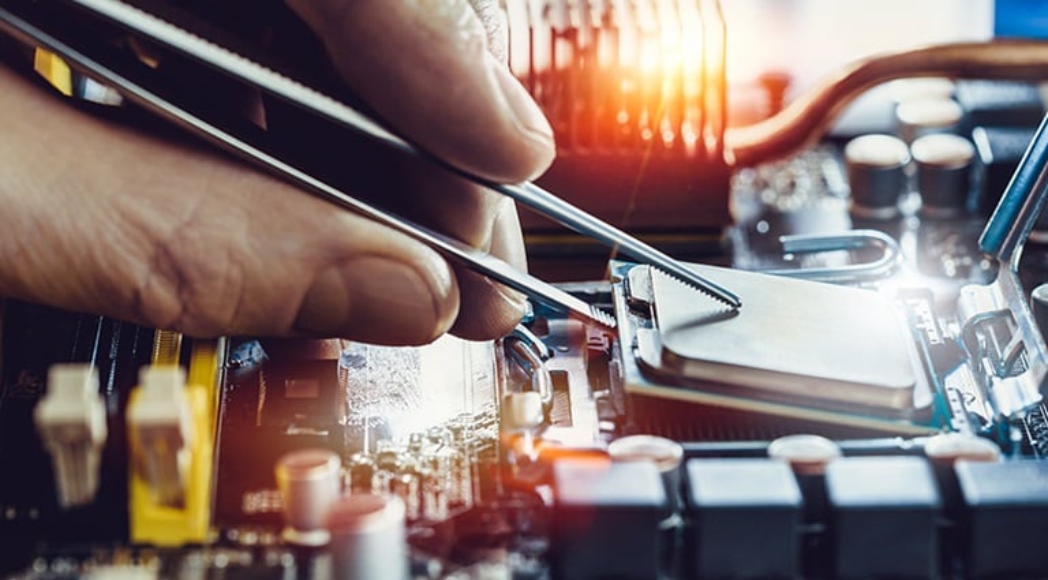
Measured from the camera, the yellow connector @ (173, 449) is 0.227 meters away.
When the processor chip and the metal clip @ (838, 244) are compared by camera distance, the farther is the metal clip.
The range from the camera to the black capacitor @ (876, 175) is 0.334 meters.
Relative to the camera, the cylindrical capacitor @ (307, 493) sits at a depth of 0.233 meters.
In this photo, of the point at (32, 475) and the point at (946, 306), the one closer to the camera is the point at (32, 475).
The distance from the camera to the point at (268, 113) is 0.279 meters.
